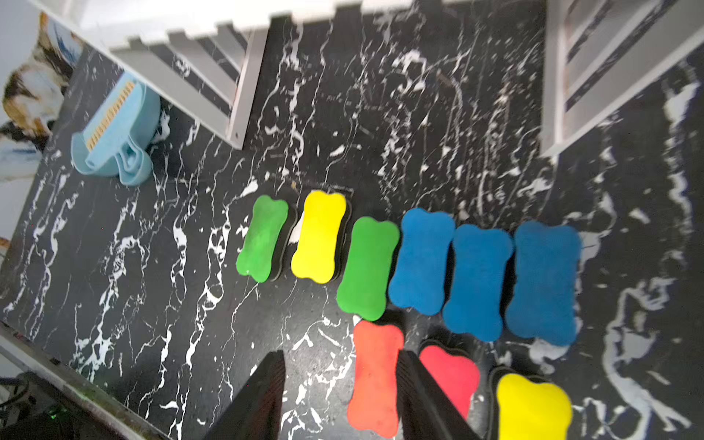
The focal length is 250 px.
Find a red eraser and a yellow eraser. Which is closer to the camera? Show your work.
Red eraser: at (372, 413), depth ≈ 17.6 cm
Yellow eraser: at (323, 206), depth ≈ 21.3 cm
Comparison: 17.6 < 21.3
Closer: red eraser
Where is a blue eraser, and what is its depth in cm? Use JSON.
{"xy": [482, 248], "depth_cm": 17.4}
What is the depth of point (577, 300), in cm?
17.0
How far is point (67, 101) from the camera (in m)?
0.39
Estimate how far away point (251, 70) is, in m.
0.27
